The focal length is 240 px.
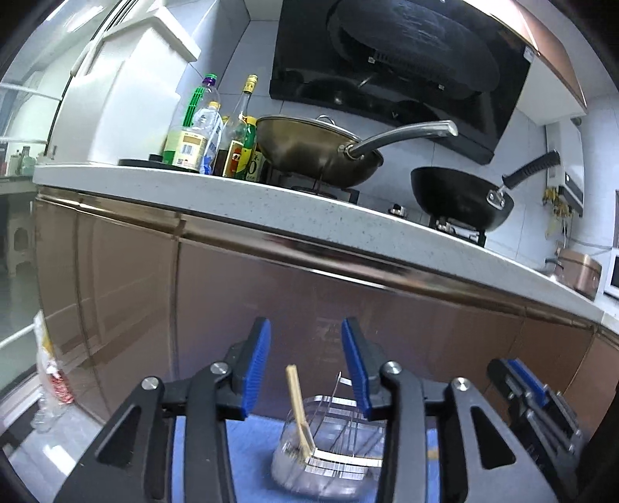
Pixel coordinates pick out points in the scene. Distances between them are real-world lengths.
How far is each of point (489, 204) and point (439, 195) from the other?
4.98 inches

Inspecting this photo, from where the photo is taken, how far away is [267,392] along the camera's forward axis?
0.308 meters

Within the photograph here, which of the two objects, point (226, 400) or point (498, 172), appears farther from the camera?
point (498, 172)

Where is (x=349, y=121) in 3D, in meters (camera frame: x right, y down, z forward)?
(0.152, -0.494, 0.733)

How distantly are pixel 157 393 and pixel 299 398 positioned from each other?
0.173m

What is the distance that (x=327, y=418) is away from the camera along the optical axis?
0.759ft

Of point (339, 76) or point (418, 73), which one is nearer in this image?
point (418, 73)

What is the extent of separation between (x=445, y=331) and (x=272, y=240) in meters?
0.259

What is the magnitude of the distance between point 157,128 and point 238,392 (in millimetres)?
563

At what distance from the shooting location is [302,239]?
0.260 metres

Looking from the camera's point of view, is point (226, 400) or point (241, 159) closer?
point (226, 400)

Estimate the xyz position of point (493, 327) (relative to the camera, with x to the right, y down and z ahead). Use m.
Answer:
(0.291, 0.105, 0.274)

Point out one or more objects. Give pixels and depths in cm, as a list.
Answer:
- brass-coloured wok [313, 151]: 44.9 cm
- brown glossy cabinet doors [240, 293]: 27.6 cm
- black wok [460, 197]: 44.5 cm
- blue cloth [247, 444]: 25.6 cm

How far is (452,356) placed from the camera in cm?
28.6

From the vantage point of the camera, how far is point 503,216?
42.6cm

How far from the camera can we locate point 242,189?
24.4 centimetres

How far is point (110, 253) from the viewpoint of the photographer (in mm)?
276

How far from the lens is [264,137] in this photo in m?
0.469
